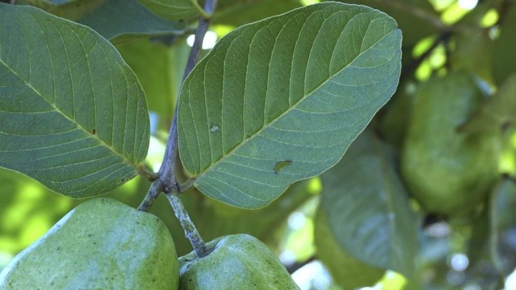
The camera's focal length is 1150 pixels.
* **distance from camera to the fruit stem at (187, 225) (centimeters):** 39
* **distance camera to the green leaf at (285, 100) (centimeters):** 39
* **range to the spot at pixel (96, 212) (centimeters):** 37
